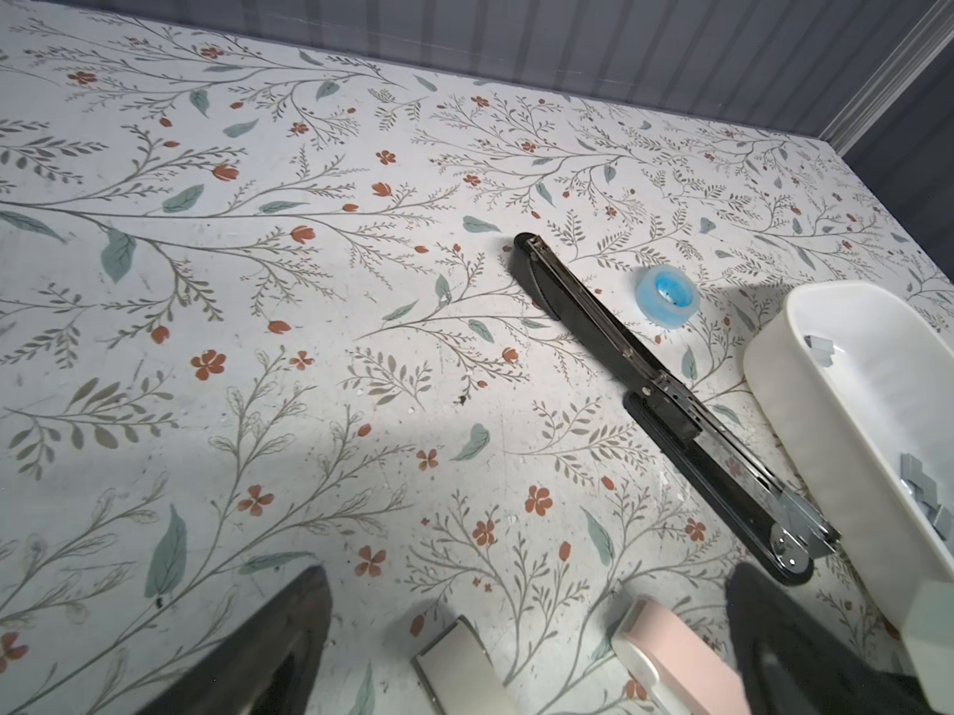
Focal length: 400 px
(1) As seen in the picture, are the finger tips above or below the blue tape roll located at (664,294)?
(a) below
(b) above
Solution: a
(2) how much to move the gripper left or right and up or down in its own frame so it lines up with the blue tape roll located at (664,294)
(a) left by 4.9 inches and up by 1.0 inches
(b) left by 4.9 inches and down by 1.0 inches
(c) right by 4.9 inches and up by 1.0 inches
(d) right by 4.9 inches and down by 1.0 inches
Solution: d
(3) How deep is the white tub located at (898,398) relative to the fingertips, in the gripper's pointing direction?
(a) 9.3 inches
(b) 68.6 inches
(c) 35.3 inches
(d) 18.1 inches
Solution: a
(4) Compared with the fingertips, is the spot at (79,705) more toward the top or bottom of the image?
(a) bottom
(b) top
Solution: a
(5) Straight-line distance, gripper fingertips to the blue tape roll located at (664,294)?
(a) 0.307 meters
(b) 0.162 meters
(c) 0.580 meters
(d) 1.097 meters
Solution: a
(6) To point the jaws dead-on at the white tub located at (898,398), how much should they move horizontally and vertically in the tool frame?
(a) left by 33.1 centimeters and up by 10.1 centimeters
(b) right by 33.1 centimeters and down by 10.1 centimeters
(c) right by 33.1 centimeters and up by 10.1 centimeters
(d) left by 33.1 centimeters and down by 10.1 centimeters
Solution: b
